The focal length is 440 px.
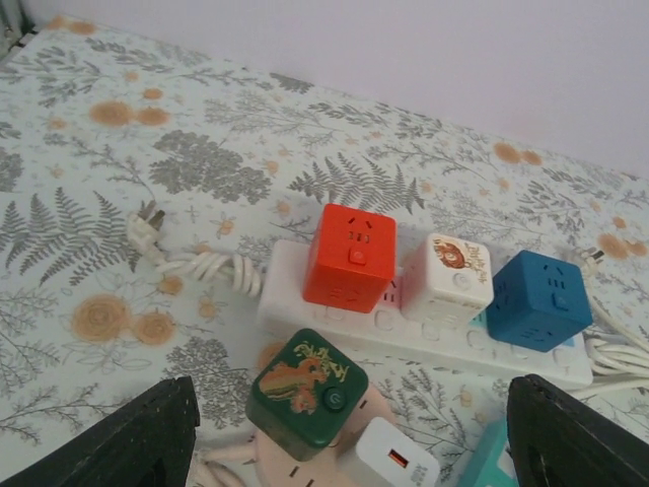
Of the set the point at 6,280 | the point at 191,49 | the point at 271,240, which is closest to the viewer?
the point at 6,280

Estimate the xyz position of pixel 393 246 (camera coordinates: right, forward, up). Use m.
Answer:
(0.054, 0.336, -0.002)

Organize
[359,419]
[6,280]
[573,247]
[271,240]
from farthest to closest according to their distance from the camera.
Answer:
[573,247] → [271,240] → [6,280] → [359,419]

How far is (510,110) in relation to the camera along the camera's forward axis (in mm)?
580

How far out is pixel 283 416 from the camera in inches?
9.84

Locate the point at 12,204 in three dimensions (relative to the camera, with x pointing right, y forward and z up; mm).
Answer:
(-268, 385, 34)

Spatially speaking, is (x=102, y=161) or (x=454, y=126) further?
(x=454, y=126)

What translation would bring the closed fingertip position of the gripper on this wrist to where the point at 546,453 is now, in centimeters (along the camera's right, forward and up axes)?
(3.4, -1.9, -0.3)

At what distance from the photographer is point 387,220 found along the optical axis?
0.349 metres

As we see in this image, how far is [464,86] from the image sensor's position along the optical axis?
56.2 cm

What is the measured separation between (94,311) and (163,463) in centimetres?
30.3

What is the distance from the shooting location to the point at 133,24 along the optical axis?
0.553m

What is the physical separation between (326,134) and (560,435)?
49.2cm

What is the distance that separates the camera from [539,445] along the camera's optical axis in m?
0.078

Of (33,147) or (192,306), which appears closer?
(192,306)

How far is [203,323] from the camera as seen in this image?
0.362m

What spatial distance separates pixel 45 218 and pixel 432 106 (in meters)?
0.470

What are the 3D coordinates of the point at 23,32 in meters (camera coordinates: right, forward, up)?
(-0.367, 0.546, 0.258)

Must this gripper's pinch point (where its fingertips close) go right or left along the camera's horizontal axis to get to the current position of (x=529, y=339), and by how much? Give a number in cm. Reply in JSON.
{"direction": "right", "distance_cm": 16.8}

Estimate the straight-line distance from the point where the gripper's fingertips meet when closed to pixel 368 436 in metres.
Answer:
0.184

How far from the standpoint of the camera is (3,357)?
0.315m

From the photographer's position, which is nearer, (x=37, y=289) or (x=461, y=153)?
(x=37, y=289)

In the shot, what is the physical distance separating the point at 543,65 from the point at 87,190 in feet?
1.731

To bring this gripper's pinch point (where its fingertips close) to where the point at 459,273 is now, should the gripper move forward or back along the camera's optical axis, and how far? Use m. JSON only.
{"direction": "forward", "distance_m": 0.240}

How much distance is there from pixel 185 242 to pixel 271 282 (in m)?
0.097

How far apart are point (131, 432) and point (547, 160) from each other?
2.157 feet

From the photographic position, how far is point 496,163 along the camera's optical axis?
0.577 meters
